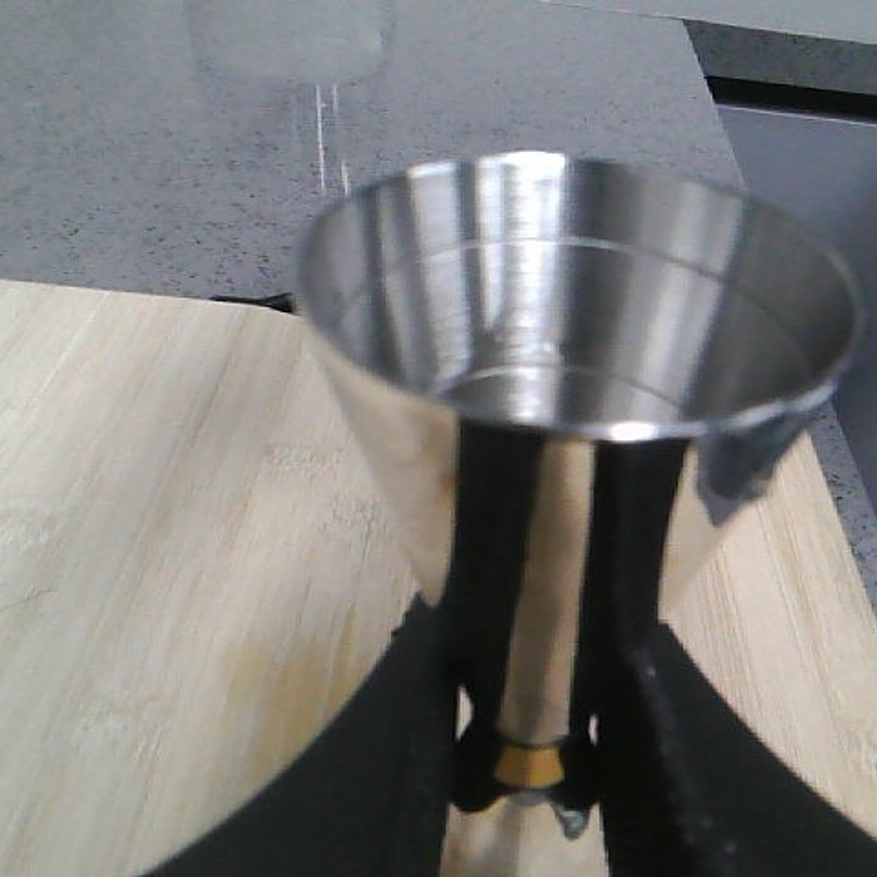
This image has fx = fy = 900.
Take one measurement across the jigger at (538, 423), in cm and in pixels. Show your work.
Real span ≈ 7.5 cm
Endpoints: (538, 152), (538, 799)
Apparent span = 799 − 152 = 647 px
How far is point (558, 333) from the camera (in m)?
0.118
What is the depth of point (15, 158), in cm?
38.9
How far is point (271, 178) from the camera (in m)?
0.405
